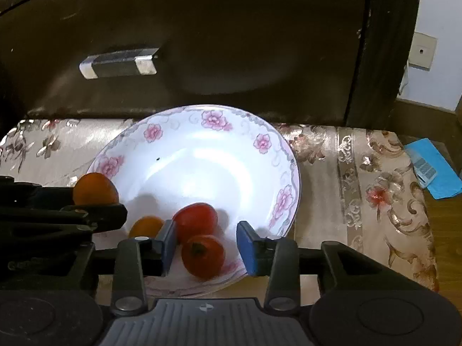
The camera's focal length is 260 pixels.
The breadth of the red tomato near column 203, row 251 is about 3 cm.
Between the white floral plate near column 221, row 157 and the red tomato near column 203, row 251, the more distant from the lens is the white floral plate.
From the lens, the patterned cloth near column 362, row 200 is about 20 cm away.
